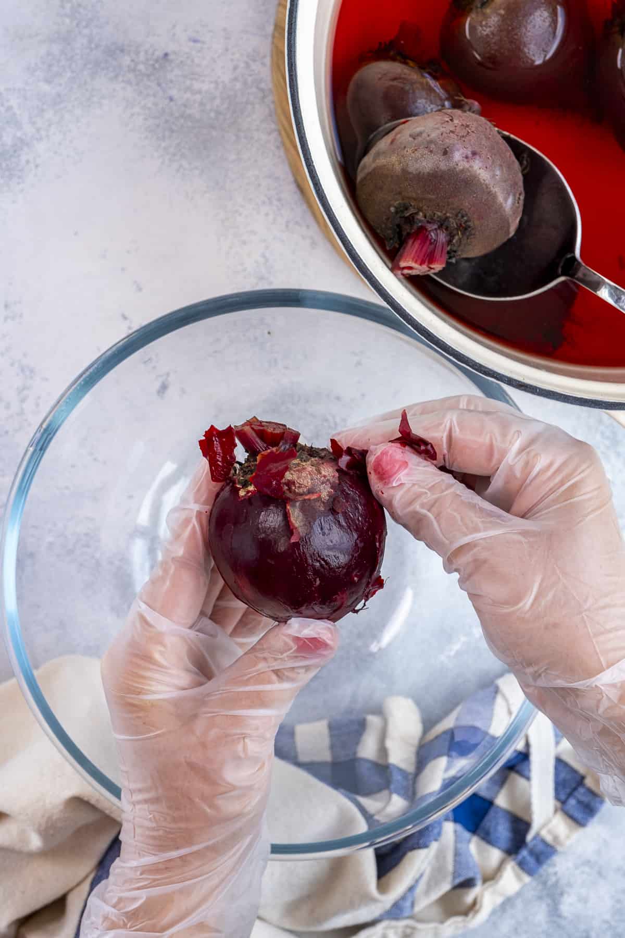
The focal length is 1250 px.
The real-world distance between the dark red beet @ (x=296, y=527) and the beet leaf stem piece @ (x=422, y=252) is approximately 14.1cm.
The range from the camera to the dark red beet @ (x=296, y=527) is 44.2cm.
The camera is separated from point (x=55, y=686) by 57.3cm.
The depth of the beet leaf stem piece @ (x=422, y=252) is 51.5cm.
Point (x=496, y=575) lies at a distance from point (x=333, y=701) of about 14.5cm.
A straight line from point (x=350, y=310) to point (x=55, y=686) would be 21.7cm long.
